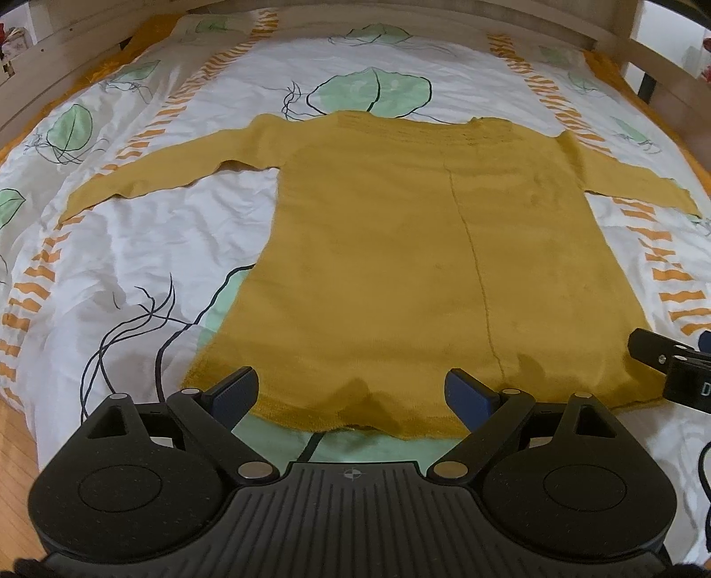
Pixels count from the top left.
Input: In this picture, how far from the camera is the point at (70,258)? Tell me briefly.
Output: Close to 282 millimetres.
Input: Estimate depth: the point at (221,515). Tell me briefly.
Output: Looks like 47 millimetres.
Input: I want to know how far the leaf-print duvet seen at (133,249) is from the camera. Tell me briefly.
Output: 306 millimetres, roughly.
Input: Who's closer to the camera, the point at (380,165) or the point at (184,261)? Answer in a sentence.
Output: I'd say the point at (184,261).
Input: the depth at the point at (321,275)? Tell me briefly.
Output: Depth: 282 millimetres.
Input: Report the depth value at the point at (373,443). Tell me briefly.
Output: About 192 millimetres.
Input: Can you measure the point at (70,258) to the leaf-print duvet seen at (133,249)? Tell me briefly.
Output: Looks like 94 millimetres.
